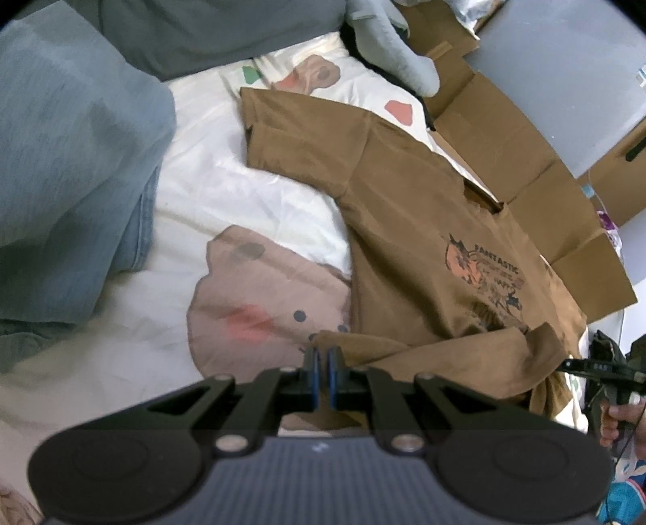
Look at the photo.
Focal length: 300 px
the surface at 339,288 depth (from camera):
286 mm.
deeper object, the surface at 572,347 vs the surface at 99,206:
The surface at 572,347.
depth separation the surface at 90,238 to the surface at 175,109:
139 mm.
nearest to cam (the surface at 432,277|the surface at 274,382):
The surface at 274,382.
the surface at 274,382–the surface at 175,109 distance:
368 mm.
